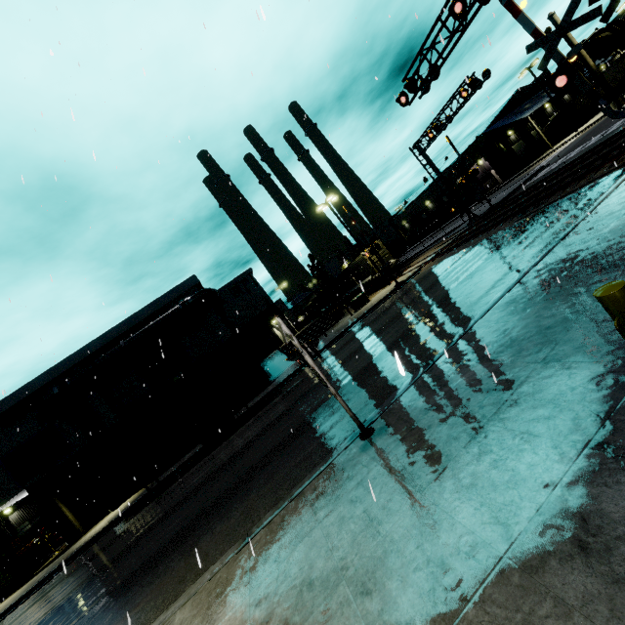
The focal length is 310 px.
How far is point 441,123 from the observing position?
25906 mm

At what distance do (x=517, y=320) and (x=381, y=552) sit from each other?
4.73 m

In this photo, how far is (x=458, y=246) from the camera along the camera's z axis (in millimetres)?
21375

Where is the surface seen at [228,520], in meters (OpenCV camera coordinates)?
(-2.08, 5.13, 7.68)

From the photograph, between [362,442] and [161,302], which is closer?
[362,442]

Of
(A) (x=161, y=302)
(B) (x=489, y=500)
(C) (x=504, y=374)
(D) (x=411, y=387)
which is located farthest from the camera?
(A) (x=161, y=302)

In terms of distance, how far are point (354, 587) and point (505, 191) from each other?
3871 centimetres

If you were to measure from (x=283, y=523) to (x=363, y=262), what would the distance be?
29.0m

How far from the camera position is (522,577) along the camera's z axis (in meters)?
2.33

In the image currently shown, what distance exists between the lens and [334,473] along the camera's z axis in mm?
5602

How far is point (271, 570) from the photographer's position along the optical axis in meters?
4.39

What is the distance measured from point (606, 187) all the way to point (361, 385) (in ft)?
35.1

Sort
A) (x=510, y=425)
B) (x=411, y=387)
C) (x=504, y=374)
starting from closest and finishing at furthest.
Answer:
(x=510, y=425), (x=504, y=374), (x=411, y=387)

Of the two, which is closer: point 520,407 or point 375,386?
point 520,407

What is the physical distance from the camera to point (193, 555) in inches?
287

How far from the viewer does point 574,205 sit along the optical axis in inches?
444

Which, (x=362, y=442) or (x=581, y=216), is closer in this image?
(x=362, y=442)

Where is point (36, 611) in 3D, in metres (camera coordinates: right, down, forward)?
(-11.32, 12.29, 12.83)

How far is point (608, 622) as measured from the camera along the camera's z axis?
6.08 feet

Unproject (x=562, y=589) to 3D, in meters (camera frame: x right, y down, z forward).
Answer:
(1.70, 1.88, 2.12)

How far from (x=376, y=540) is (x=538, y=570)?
1747mm

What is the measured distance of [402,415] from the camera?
575cm

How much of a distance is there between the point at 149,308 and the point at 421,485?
24.4 meters
